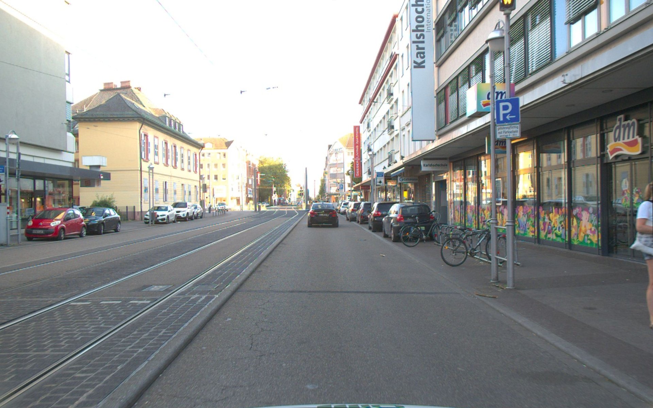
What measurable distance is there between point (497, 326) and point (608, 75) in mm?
5459

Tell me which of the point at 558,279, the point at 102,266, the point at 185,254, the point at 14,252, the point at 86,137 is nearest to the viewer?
the point at 558,279

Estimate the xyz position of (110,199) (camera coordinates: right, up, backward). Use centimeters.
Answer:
(-2008, 15, -4986)

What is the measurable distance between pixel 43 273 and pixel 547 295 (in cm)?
1051

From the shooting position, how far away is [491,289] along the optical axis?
967 centimetres

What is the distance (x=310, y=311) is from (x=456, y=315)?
2.04 metres

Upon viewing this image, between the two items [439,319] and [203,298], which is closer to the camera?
[439,319]

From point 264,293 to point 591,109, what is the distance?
30.0ft

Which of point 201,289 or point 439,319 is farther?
point 201,289

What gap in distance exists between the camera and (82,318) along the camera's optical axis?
7.25 meters

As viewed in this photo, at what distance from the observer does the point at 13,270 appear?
519 inches

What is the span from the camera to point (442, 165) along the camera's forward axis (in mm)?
27659

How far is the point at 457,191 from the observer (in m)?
27.1

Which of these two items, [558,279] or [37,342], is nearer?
[37,342]

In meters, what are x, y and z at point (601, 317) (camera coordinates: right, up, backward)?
(3.51, -1.45, -7.16)

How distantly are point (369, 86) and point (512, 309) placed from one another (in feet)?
211

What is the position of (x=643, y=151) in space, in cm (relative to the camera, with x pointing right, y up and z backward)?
(645, 96, -1137)

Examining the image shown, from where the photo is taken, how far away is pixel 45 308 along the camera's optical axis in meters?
8.01

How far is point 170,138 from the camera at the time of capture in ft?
199

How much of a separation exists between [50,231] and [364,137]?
189 feet

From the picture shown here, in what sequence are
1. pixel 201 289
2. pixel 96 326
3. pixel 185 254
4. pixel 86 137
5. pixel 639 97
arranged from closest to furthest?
1. pixel 96 326
2. pixel 201 289
3. pixel 639 97
4. pixel 185 254
5. pixel 86 137

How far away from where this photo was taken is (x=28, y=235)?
25617mm

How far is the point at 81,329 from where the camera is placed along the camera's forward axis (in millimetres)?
6518
